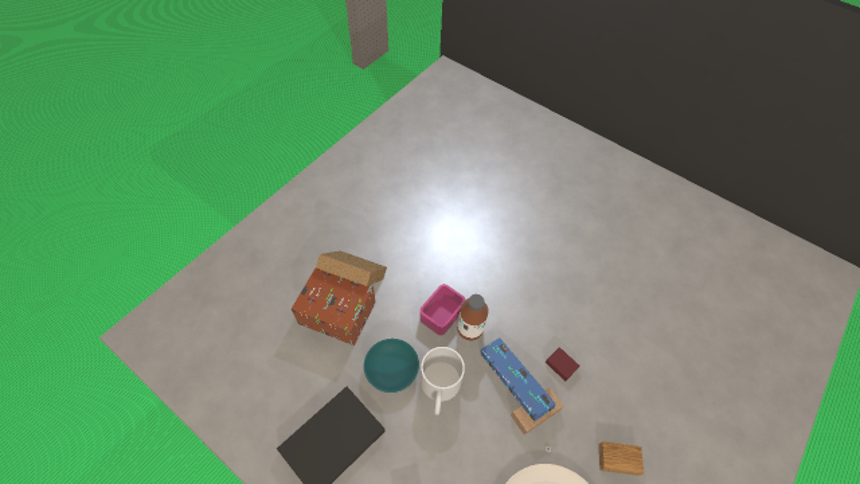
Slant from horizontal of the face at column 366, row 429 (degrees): 0
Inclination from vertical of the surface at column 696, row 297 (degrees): 90
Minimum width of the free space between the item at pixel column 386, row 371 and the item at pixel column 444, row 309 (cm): 6.2
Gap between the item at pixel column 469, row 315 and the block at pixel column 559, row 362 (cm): 13.8
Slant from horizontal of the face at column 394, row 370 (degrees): 0
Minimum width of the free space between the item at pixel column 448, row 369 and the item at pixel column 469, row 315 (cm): 6.1
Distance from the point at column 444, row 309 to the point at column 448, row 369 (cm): 12.9
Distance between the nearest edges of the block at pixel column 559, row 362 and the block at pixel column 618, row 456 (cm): 12.6
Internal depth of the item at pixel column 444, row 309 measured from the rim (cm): 3.8
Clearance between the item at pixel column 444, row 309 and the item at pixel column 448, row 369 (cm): 5.5
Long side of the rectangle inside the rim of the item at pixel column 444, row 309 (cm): 7.7
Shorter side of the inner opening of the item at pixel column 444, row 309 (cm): 5.5
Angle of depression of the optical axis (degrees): 57
